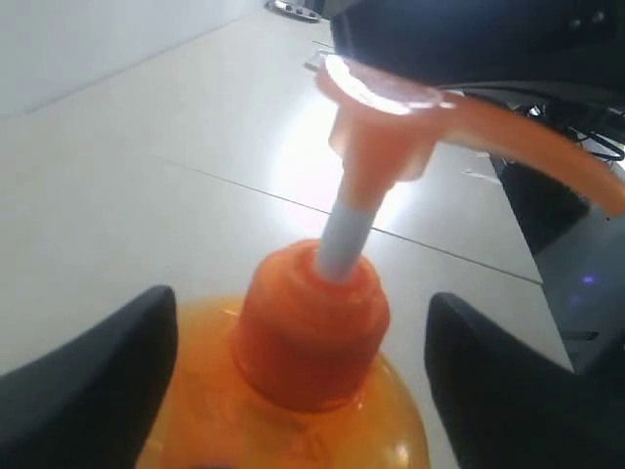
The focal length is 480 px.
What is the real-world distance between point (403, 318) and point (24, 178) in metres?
0.386

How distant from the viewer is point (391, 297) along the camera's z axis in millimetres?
458

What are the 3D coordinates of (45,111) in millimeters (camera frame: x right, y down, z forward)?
(-318, -121, 583)

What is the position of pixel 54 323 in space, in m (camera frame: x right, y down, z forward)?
(-0.184, 0.080, 0.348)

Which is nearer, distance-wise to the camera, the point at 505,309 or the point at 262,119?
the point at 505,309

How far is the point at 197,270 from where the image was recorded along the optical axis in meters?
0.425

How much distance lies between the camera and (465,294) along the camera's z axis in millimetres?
491

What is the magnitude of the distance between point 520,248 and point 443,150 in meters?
0.250

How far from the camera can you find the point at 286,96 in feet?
2.692

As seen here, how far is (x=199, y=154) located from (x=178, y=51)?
1.239ft

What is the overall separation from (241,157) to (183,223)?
160 millimetres

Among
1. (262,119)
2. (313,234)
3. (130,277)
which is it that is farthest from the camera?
(262,119)

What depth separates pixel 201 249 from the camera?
447 mm

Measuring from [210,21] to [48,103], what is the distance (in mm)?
478

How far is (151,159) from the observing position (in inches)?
21.73

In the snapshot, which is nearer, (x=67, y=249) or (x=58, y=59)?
(x=67, y=249)

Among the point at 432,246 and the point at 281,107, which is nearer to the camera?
the point at 432,246

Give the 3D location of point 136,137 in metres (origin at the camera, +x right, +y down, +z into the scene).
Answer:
(-0.211, -0.091, 0.585)

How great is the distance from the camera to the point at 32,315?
0.350 metres

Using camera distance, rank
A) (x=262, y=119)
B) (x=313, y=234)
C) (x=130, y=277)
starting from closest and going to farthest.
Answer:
(x=130, y=277), (x=313, y=234), (x=262, y=119)

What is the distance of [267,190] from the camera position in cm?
55.7

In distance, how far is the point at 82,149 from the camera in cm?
53.4

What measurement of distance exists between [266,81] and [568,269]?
0.667m
